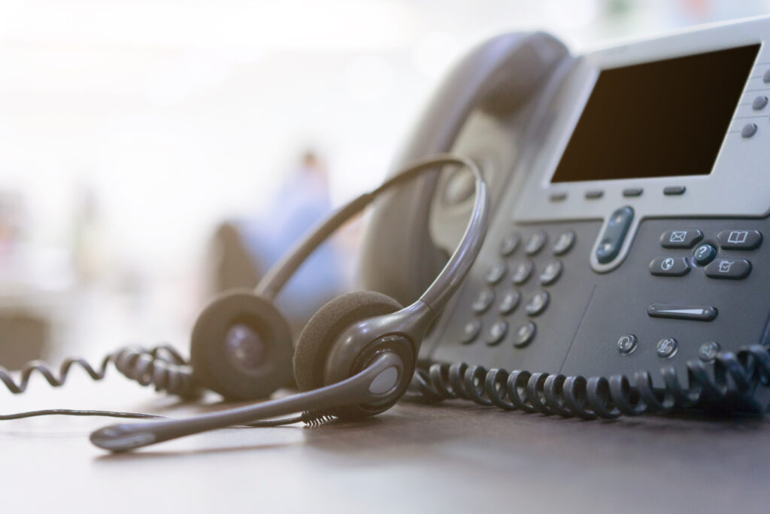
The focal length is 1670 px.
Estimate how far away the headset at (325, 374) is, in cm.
80.5
